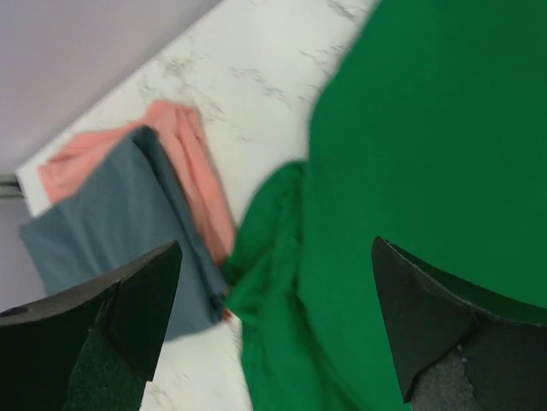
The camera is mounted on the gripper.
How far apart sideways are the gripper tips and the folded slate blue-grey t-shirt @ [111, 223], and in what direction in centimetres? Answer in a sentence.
The horizontal offset in the image from the tool tip to the folded slate blue-grey t-shirt @ [111, 223] is 17.5 centimeters left.

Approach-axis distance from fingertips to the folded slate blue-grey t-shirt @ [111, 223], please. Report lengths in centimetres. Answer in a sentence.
Looking down the gripper's axis, the fingertips are behind the folded slate blue-grey t-shirt @ [111, 223] by 13.2 centimeters.

